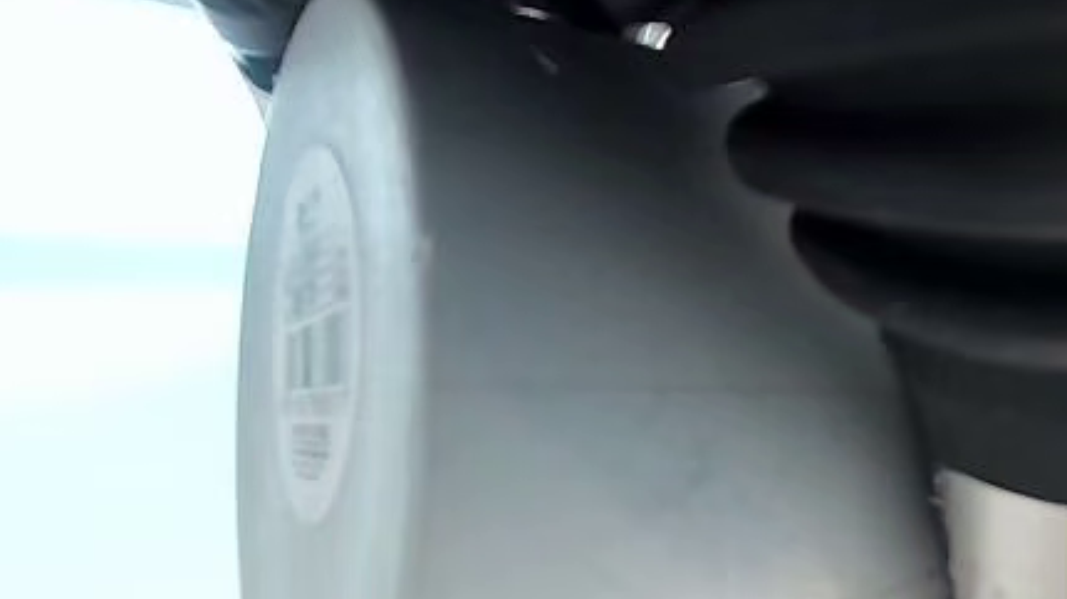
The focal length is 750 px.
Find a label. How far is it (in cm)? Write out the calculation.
Pixel: (313, 350)
Edges: (316, 147), (316, 521)
Apparent size = 521 - 147 = 374 px
True size ≈ 4.0 cm
Depth = focal length × true size / apparent size = 750 × 4.0 / 374 = 8.0 cm
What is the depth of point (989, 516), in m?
0.071
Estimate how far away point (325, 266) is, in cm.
7.8
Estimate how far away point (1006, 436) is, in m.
0.066
